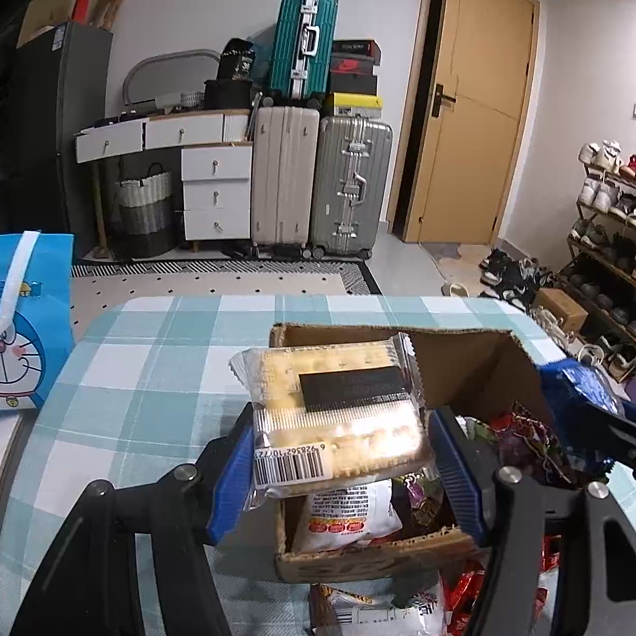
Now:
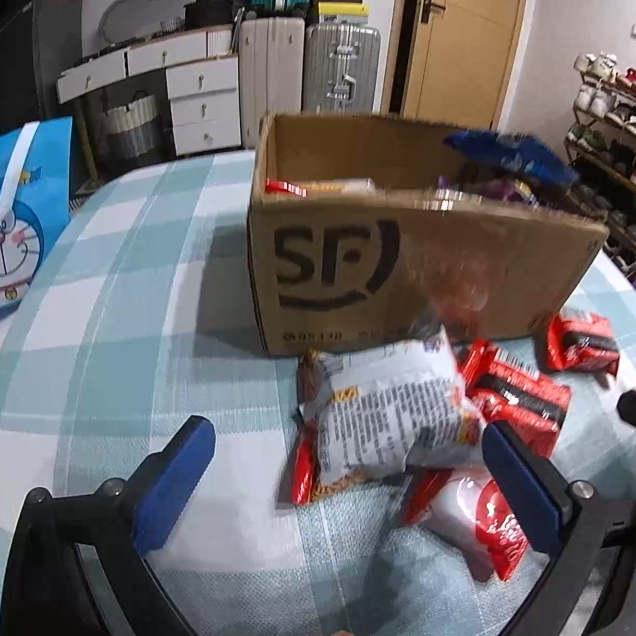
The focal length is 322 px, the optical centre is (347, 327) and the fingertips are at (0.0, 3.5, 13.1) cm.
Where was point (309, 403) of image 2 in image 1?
[321, 627]
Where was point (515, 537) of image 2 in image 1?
out of view
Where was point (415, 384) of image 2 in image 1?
out of view
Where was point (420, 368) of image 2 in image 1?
[414, 629]
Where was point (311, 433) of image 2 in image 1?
out of view
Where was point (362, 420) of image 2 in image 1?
out of view
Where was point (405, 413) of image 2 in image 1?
out of view
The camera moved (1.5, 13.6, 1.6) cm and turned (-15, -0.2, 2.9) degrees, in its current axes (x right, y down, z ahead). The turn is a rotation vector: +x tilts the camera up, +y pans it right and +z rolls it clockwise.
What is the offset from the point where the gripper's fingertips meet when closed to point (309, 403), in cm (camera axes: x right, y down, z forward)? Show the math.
In image 1: (321, 627)
Lens distortion: too large to triangulate
Depth by eye ≈ 20.8 cm
Right of the camera = (x - centre x) * depth / focal length = (309 - 347) * 20.8 / 322 = -2.5 cm
Down from the camera = (y - centre y) * depth / focal length = (403 - 327) * 20.8 / 322 = 4.9 cm
From the fingertips = (right, down, depth) - fingertips = (-2.5, 4.9, 20.8) - (0.0, 3.5, 13.1) = (-2.5, 1.4, 7.7) cm
Is that point where the fingertips would close? no
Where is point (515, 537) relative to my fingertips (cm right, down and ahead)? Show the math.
In image 1: out of view, so can't triangulate
Depth by eye ≈ 14.2 cm
Right of the camera ≈ 10.0 cm
Down from the camera ≈ 12.5 cm
From the fingertips = (right, down, depth) - fingertips = (10.0, 12.5, 14.2) - (0.0, 3.5, 13.1) = (10.0, 9.0, 1.1) cm
Is that point where the fingertips would close? no
